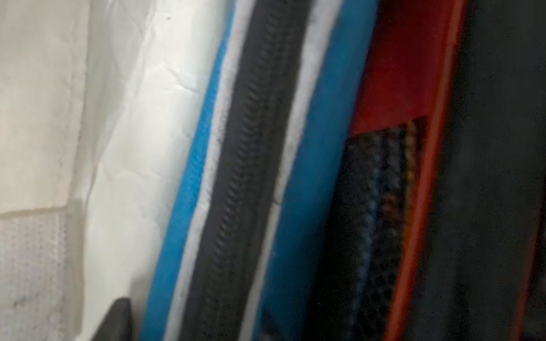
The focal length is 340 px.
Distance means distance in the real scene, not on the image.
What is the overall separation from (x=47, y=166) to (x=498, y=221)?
0.115m

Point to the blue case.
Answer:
(329,130)

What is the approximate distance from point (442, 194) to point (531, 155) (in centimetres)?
2.1

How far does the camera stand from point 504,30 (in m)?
0.089

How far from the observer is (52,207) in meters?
0.095

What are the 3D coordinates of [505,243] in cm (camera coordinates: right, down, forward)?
(4.7, 1.3, 9.0)

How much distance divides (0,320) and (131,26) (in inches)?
3.49

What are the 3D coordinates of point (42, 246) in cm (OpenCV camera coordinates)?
(-6.9, 2.2, 9.2)

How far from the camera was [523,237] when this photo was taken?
91 millimetres

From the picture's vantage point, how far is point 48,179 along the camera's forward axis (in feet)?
0.303

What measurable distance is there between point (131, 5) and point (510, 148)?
0.102 m

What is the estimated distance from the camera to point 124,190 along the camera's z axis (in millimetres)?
99

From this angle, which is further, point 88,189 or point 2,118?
point 88,189

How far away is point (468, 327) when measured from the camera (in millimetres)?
87

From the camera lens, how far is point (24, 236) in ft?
0.291

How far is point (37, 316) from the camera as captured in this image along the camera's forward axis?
9.2 centimetres
